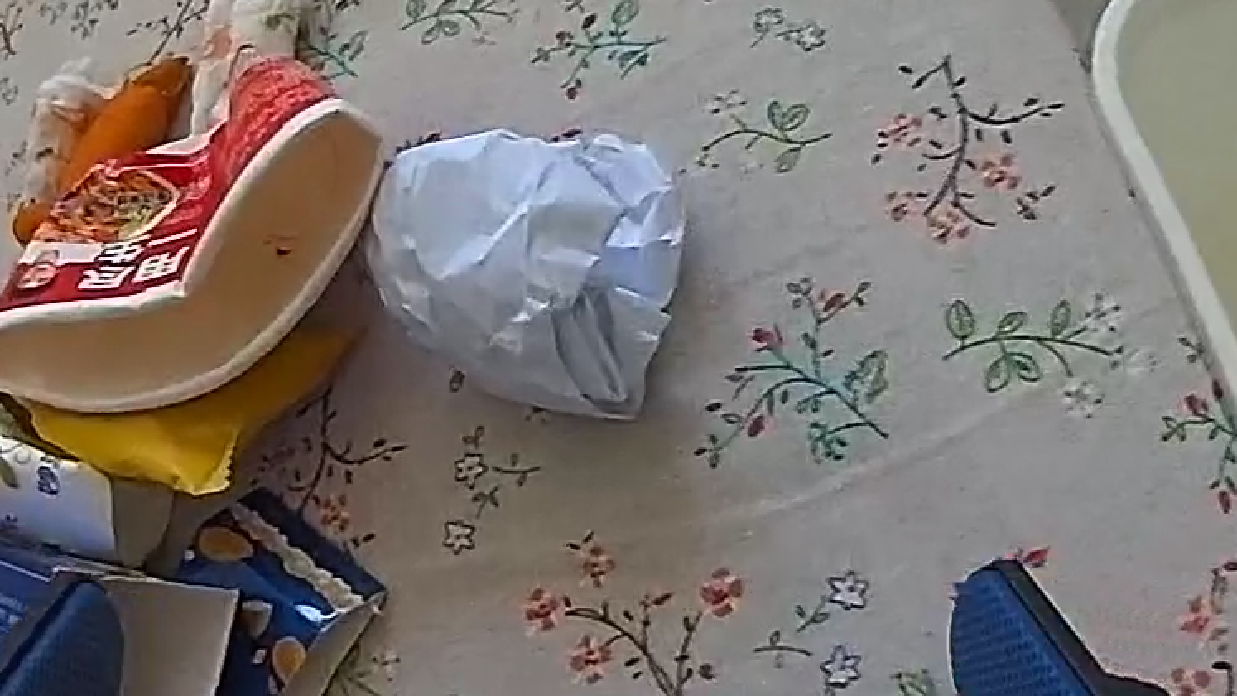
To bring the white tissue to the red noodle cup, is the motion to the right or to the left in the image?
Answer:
left
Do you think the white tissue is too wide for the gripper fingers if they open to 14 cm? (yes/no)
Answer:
no
